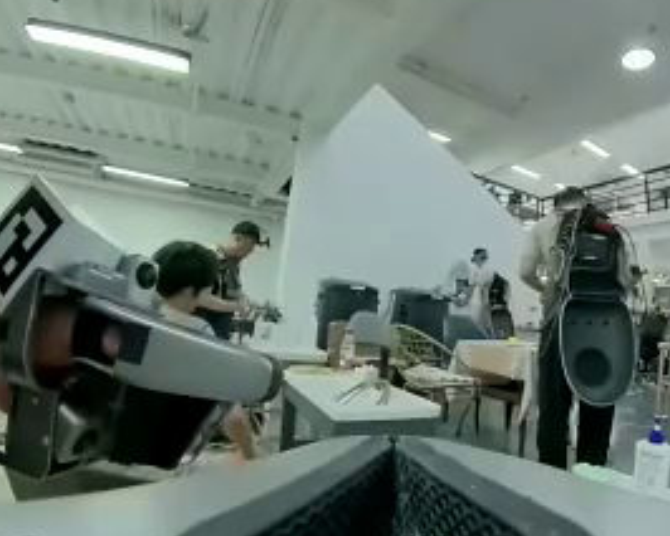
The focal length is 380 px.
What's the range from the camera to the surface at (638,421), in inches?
96.5 inches
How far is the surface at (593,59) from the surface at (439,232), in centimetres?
447.9 centimetres
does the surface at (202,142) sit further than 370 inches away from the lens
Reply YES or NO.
NO
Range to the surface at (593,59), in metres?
5.161 metres
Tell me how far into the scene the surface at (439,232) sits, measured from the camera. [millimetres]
4659 millimetres
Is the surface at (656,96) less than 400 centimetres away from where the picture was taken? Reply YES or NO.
NO
